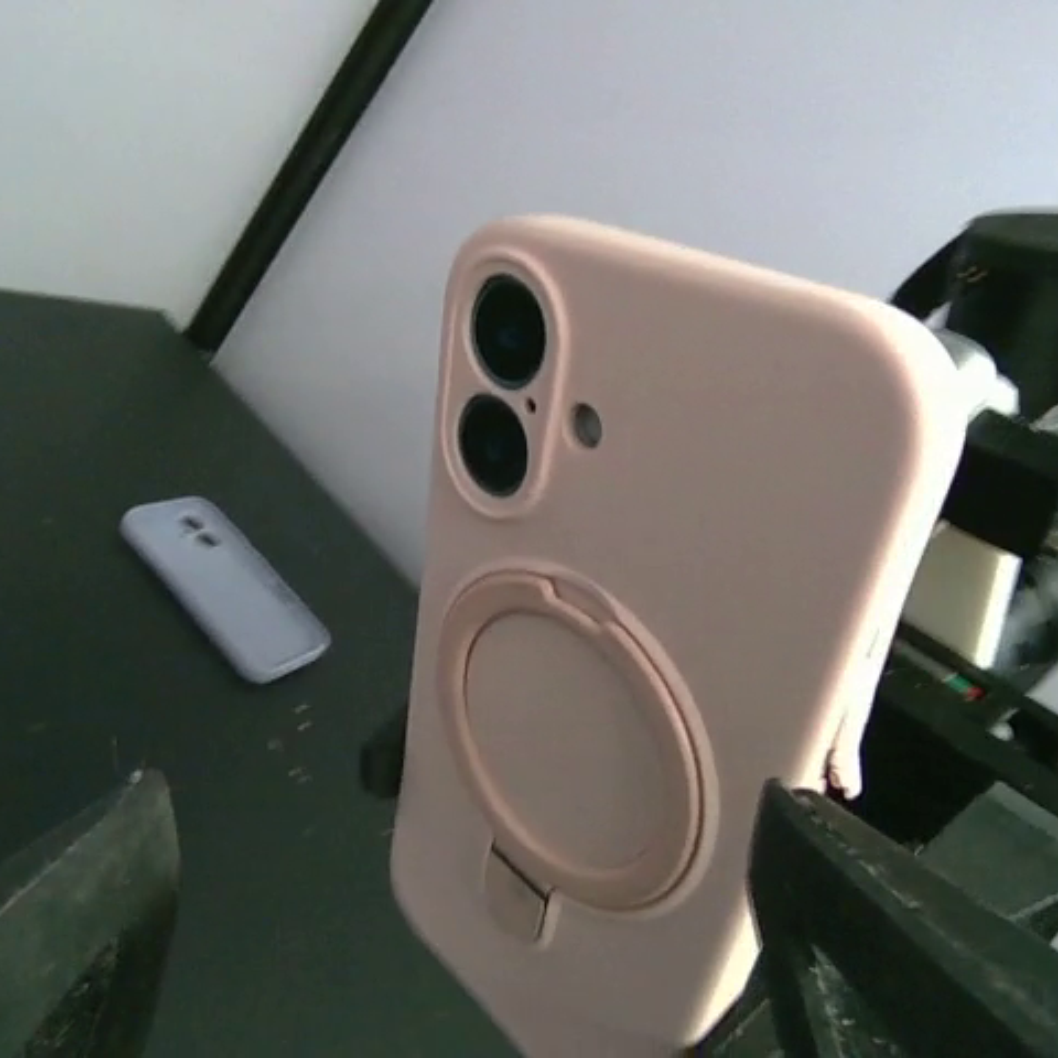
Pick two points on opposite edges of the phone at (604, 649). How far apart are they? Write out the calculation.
Physical size ≈ 7.4 cm
Endpoints: (422, 599), (864, 721)
Apparent size = √((864 - 422)² + (721 - 599)²) = 459 px
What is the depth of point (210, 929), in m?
0.401
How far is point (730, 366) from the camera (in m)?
0.102
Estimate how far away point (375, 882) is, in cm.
48.2
